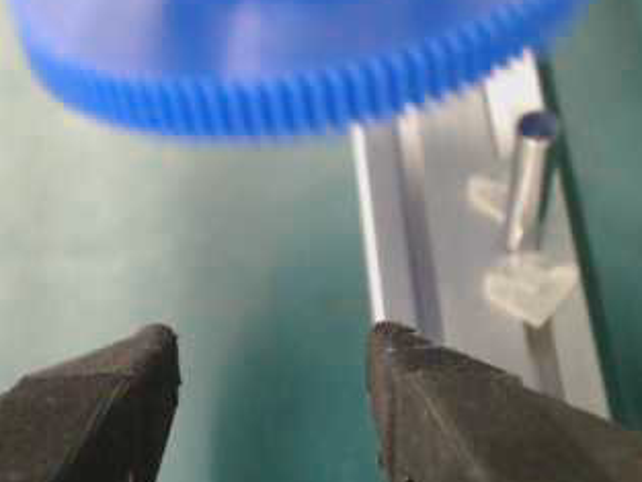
If you stretched a string from the point at [132, 236] straight to the point at [610, 64], how long would it be? (in centimetres)
16.9 cm

what depth is the shaft @ [534, 175] at
(in centimetres)
34.6 cm

Give me the range from the camera to the point at [362, 220]. (in centimetres)
42.2 cm

How far does the camera sit from the point at [620, 72]? (in centimetres)
45.0 cm

Give me the depth of the point at [589, 243]. (in centimetres)
41.2 cm

Range to the point at [337, 249]? (in centimetres)
41.7 cm

Where along the depth axis is the point at [132, 236], counting from the camera? (in centimetres)
42.6 cm

